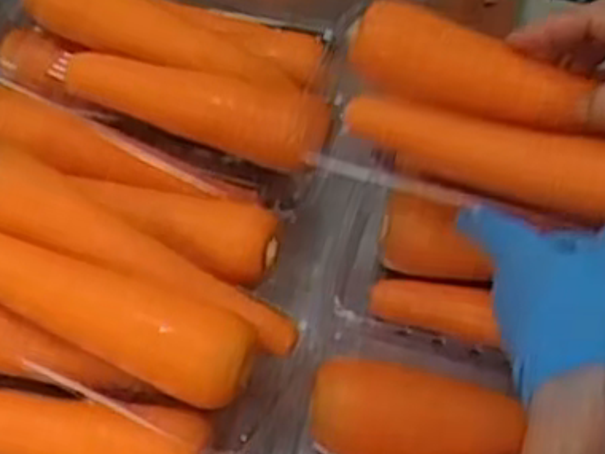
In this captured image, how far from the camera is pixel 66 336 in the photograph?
1.780 ft

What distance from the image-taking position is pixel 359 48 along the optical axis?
55.3cm

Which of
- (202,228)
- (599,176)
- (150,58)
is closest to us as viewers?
(599,176)

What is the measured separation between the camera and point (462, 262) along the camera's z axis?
0.604 metres

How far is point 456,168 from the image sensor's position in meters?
0.544

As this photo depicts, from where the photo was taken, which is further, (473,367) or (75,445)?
(473,367)

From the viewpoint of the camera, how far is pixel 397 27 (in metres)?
0.556

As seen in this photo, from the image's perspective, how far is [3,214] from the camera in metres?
0.558

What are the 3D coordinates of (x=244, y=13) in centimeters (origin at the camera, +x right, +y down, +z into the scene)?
(-4.1, -15.0, 75.3)

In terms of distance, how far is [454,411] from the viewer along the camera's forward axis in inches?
21.40

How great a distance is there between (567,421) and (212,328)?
0.625ft

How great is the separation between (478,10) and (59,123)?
277mm

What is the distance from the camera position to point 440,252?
23.90 inches

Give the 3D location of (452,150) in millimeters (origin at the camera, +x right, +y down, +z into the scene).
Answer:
(76, -39, 544)

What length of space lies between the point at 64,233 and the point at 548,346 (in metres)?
0.266

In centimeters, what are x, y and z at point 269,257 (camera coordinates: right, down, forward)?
(-1.8, 1.7, 59.9)

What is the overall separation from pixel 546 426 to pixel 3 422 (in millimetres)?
288

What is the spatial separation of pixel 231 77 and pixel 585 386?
0.329m

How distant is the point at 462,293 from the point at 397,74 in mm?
139

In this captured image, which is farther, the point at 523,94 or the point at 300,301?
the point at 300,301

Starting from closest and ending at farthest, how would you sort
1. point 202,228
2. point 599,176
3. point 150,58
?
1. point 599,176
2. point 202,228
3. point 150,58

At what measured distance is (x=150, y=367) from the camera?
1.728 feet
